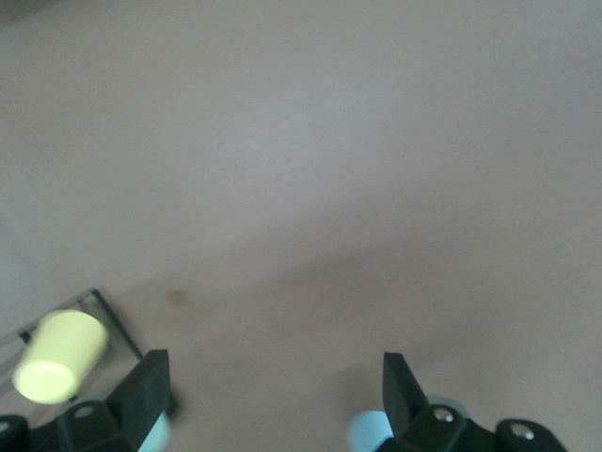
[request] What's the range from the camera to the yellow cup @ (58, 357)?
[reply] 0.404 m
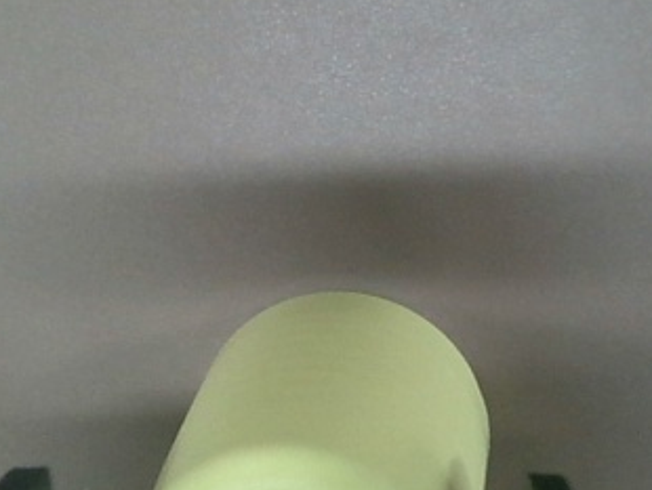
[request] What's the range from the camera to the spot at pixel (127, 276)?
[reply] 0.214 m
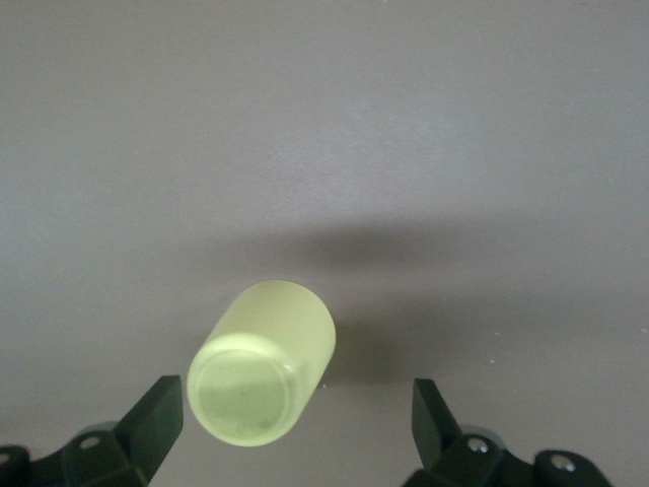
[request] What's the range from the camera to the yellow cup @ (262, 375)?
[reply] 0.177 m
